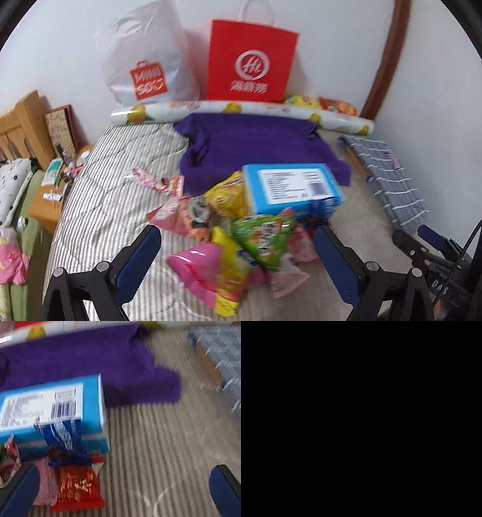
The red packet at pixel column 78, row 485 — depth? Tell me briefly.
Approximately 23.1 centimetres.

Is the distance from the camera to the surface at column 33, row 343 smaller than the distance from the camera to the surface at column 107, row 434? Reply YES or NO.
NO.

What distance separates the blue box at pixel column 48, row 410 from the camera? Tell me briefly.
Maybe 26.9 centimetres.

